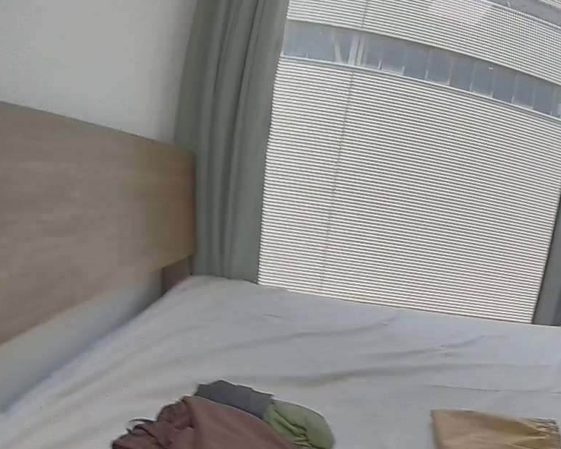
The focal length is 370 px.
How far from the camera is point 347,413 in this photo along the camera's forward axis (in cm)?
64.0

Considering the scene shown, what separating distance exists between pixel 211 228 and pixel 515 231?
1.317 metres

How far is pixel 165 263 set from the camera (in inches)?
50.29

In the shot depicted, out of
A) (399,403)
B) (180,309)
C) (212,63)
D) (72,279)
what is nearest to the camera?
(399,403)

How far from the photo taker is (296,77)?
157.4 centimetres

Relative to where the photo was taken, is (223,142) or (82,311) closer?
(82,311)

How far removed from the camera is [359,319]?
47.22 inches

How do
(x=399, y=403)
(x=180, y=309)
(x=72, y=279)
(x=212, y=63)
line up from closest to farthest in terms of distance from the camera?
(x=399, y=403) < (x=72, y=279) < (x=180, y=309) < (x=212, y=63)

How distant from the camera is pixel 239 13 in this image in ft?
4.490

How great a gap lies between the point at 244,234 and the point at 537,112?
141.0 centimetres

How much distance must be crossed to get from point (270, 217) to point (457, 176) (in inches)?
32.16

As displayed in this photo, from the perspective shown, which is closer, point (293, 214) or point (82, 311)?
point (82, 311)

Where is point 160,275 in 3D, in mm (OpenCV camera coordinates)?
(-428, 170, 1338)

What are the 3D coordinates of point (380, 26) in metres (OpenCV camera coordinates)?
(0.385, -0.867, 1.516)

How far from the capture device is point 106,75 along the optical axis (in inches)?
37.62

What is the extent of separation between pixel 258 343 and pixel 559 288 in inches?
53.85

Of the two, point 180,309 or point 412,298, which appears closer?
point 180,309

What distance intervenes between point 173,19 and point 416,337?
52.87 inches

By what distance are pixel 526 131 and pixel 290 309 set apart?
4.291 feet

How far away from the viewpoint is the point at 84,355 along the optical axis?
2.499ft

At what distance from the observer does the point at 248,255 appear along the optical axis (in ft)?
4.969

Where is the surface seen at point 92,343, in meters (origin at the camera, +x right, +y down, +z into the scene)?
(-0.473, 0.270, 0.880)

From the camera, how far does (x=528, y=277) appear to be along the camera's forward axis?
1475 millimetres
